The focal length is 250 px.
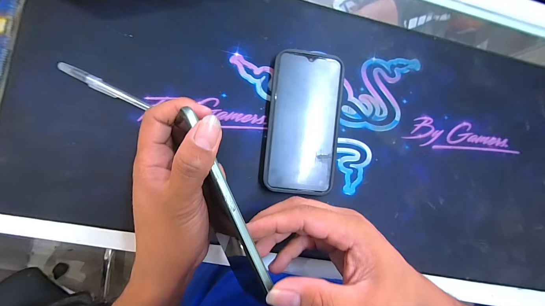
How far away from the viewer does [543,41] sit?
1.218ft

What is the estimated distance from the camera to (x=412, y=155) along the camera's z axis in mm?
303

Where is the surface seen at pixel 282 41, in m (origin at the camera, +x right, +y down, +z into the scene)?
(0.012, -0.129, 0.284)

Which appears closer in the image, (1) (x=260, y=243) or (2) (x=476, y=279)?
(1) (x=260, y=243)

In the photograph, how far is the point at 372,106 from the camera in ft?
0.978

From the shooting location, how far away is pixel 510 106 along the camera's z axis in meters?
0.316

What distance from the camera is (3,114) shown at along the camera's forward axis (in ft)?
0.812

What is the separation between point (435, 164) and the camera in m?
0.308

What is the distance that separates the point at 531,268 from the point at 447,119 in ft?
0.735

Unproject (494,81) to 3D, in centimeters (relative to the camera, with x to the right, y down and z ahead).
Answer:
(28.3, -9.1, 31.2)

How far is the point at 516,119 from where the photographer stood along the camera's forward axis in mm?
318

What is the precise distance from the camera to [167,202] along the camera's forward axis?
16.9cm

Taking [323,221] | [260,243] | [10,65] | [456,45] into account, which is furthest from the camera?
[456,45]

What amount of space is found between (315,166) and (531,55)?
1.358 ft

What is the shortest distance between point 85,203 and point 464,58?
0.470 m

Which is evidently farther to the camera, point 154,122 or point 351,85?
point 351,85

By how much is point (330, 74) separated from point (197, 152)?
0.187 metres

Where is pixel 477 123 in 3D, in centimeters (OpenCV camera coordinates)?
(26.1, -3.7, 31.2)

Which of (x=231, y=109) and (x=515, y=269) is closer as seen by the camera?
(x=231, y=109)

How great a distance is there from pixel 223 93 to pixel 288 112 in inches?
2.99

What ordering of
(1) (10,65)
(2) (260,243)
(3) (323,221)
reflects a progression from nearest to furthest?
(3) (323,221)
(2) (260,243)
(1) (10,65)

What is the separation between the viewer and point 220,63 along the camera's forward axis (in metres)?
0.276

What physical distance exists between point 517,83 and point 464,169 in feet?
0.415
